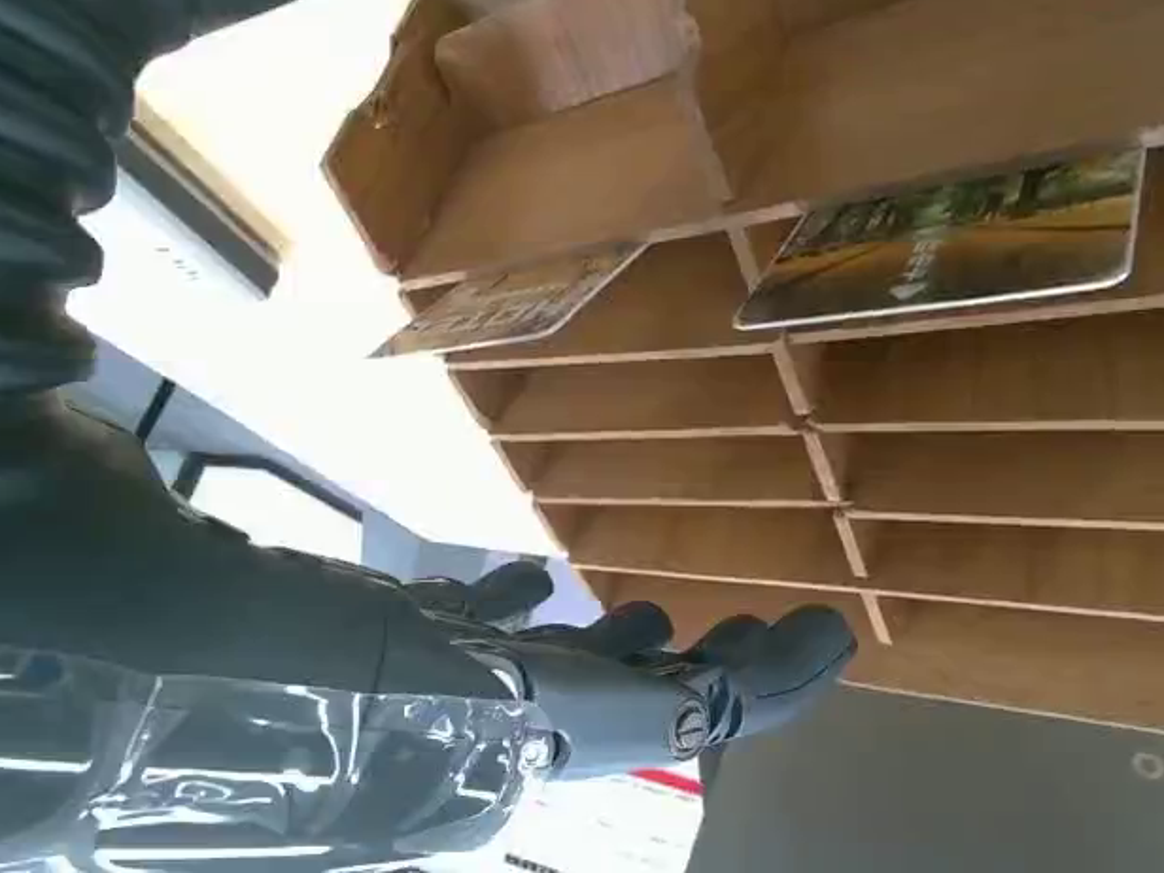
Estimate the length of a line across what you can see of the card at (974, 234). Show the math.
Actual size ≈ 5.2 cm
Edges: (769, 263), (1138, 212)
Size in the image = √((1138 - 769)² + (263 - 212)²) = 373 px
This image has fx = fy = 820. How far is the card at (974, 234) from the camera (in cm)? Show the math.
Distance from the camera = focal length × actual size / size in the image = 820 × 5.2 / 373 = 11.4 cm
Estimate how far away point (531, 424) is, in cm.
22.6
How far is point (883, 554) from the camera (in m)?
0.203
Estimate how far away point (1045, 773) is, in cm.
28.8
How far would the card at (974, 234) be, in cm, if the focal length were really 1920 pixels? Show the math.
Distance from the camera = focal length × actual size / size in the image = 1920 × 5.2 / 373 = 26.8 cm
